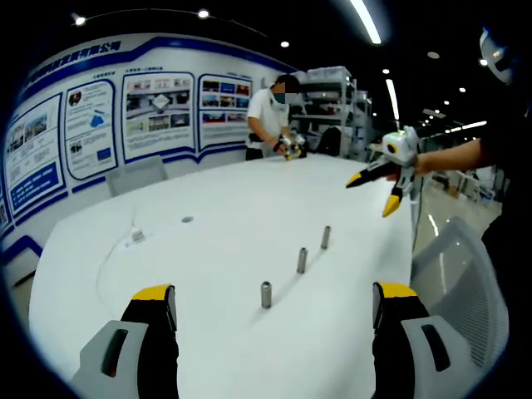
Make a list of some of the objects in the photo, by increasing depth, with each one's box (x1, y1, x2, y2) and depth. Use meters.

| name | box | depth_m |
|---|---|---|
| metal cylinder | [261, 282, 272, 308] | 0.227 |
| metal cylinder | [297, 248, 308, 274] | 0.311 |
| metal cylinder | [321, 226, 331, 249] | 0.387 |
| white mesh chair | [106, 156, 168, 197] | 0.823 |
| wall poster | [122, 72, 195, 162] | 1.565 |
| wall poster | [198, 75, 252, 150] | 2.158 |

